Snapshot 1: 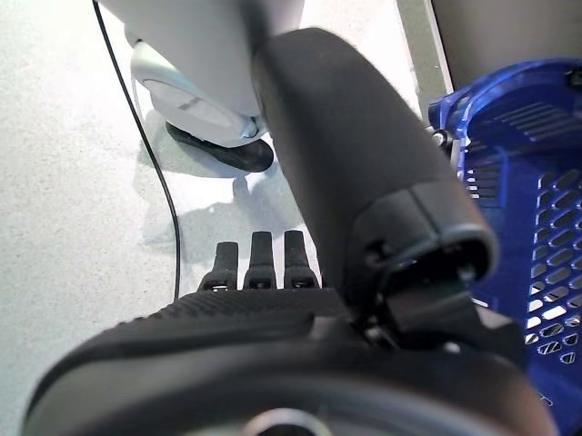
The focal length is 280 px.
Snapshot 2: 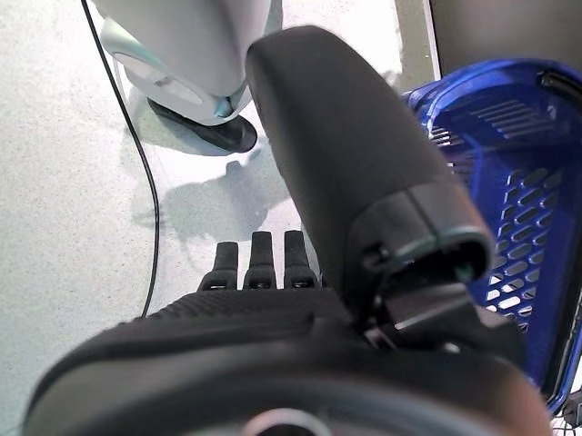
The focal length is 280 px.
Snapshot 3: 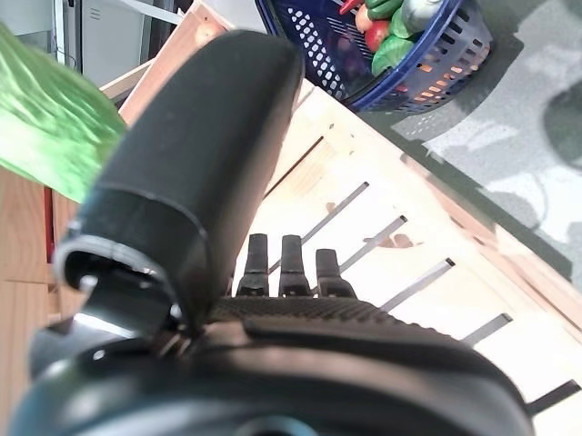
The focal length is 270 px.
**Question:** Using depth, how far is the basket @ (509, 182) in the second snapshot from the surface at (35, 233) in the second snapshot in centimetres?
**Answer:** 79.7cm.

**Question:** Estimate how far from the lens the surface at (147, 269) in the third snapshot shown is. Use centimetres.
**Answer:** 5.2cm.

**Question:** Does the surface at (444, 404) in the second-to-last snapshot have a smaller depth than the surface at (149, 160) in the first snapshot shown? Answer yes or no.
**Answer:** Yes.

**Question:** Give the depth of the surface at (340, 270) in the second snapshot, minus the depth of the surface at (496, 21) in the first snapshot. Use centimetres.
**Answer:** -41.6cm.

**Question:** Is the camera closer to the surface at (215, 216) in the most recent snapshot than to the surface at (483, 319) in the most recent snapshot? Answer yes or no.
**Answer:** Yes.

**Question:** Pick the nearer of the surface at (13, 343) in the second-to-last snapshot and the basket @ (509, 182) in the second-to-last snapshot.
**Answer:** The basket @ (509, 182) in the second-to-last snapshot.

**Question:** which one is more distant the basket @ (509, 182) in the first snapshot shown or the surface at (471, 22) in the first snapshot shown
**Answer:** The surface at (471, 22) in the first snapshot shown.

